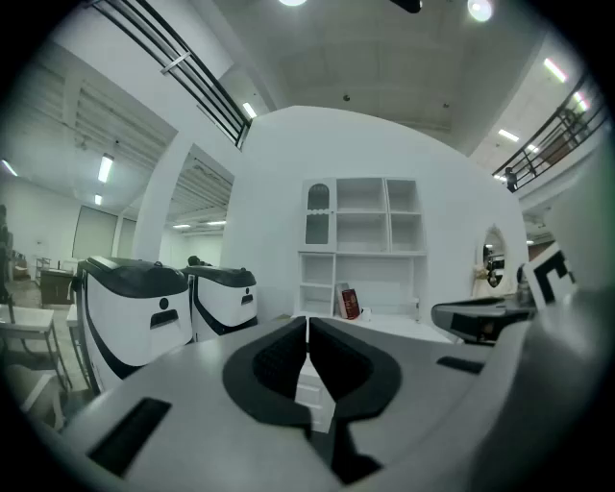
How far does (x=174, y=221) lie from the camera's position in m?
4.422

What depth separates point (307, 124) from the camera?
1736 mm

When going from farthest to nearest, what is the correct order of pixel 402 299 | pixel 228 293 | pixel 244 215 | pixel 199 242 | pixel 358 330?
pixel 199 242
pixel 244 215
pixel 402 299
pixel 228 293
pixel 358 330

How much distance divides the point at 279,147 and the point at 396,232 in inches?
72.36

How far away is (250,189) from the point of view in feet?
5.958

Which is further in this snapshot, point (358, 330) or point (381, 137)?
point (381, 137)

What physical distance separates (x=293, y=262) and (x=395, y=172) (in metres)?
1.409

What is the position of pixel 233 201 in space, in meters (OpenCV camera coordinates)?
(-1.028, -0.625, 1.884)

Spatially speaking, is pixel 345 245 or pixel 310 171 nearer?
pixel 345 245

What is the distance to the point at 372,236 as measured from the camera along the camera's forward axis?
49.96 inches

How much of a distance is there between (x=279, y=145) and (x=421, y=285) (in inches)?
92.11

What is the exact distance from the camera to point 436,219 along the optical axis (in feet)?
3.473

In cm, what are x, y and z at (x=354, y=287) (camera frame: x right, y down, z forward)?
(42.8, 38.5, 125.5)

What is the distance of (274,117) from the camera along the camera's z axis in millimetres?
2010

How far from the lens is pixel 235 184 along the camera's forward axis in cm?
194.2

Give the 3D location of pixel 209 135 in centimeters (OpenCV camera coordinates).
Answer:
(-124.1, -142.0, 139.0)

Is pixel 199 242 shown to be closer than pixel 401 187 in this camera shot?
No

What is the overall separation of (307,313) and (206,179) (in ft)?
9.583

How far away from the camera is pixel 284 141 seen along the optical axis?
5.871ft

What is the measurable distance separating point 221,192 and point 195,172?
777 mm

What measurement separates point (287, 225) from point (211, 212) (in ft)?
11.279

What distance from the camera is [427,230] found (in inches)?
38.89

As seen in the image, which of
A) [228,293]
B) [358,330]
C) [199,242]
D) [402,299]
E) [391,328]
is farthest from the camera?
[199,242]
